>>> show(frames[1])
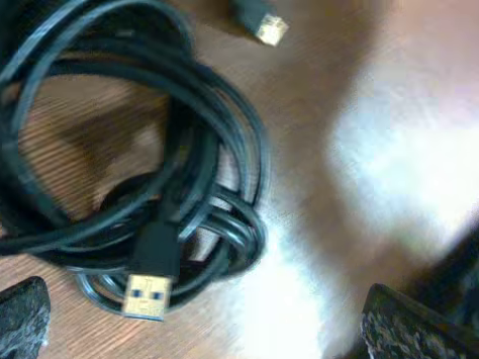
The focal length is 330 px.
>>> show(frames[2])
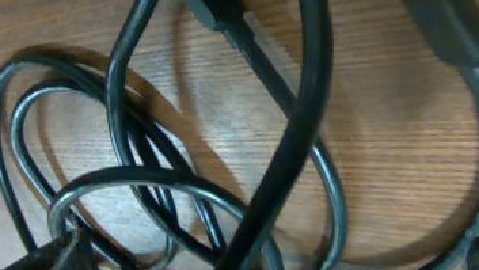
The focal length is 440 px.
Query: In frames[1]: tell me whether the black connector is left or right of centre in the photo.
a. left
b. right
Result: a. left
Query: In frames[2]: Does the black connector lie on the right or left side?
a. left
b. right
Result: b. right
